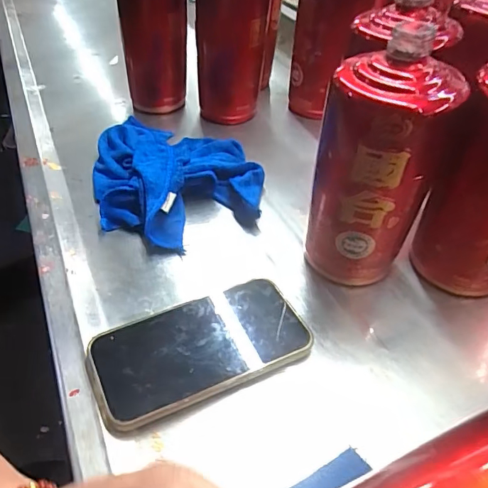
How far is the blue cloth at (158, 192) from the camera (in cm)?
50.5
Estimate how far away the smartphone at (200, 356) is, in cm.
34.5
